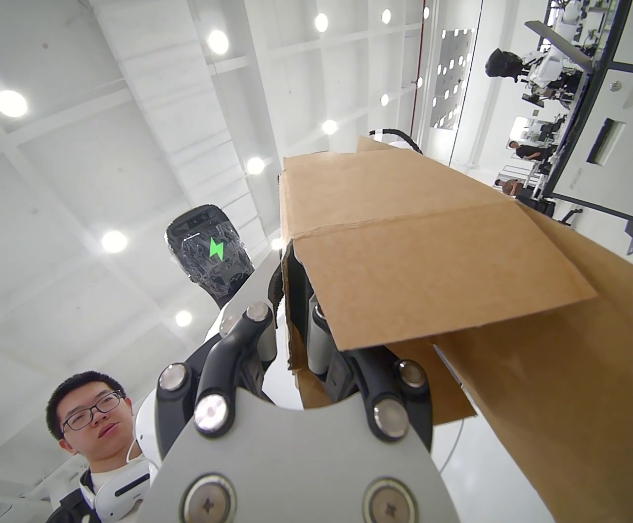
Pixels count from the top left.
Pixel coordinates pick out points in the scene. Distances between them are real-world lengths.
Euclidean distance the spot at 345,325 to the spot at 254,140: 4.74 m.
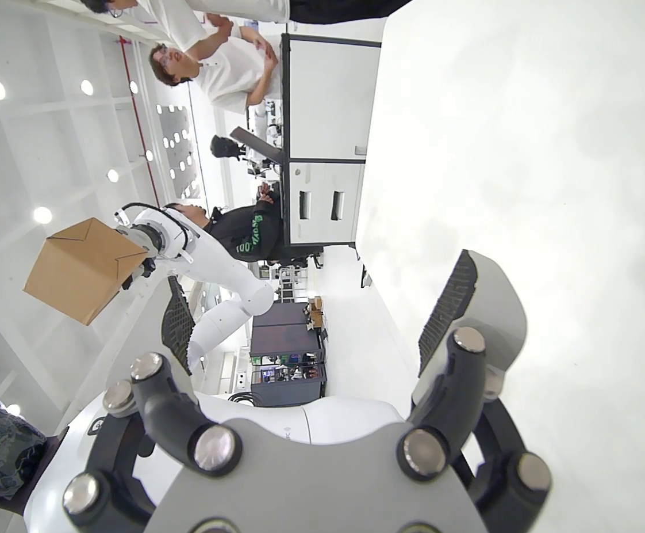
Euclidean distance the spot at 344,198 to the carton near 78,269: 0.90 m.
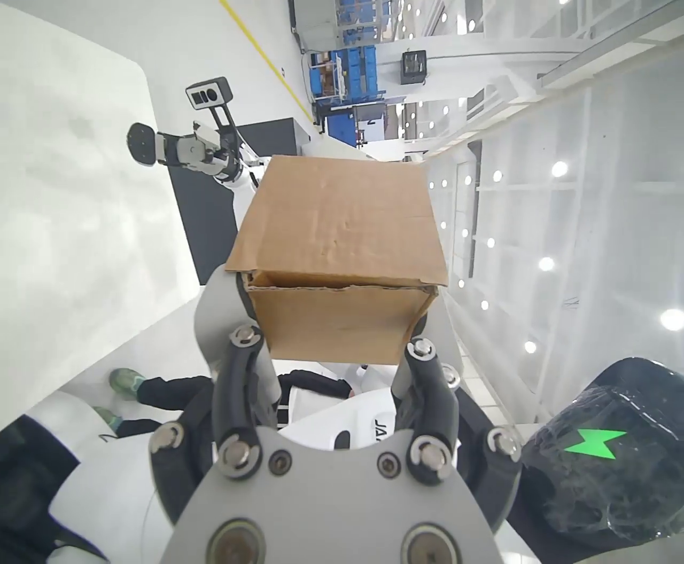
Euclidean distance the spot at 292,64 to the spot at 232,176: 5.73 m.
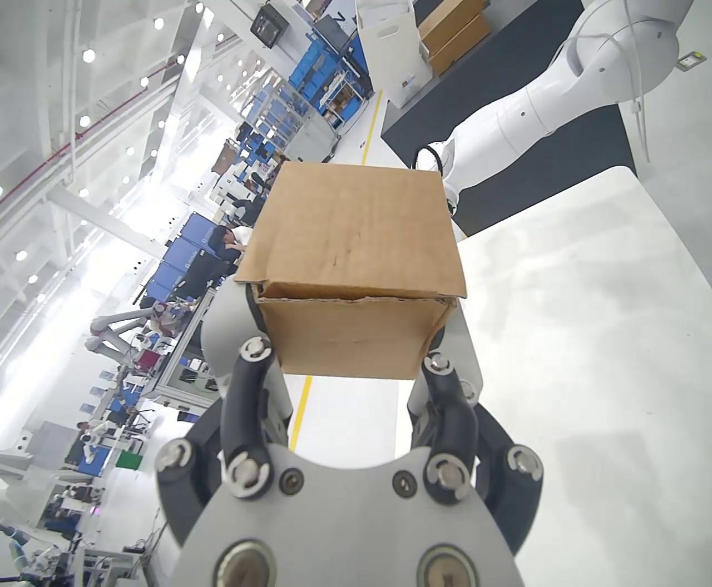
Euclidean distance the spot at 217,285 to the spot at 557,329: 3.44 m.
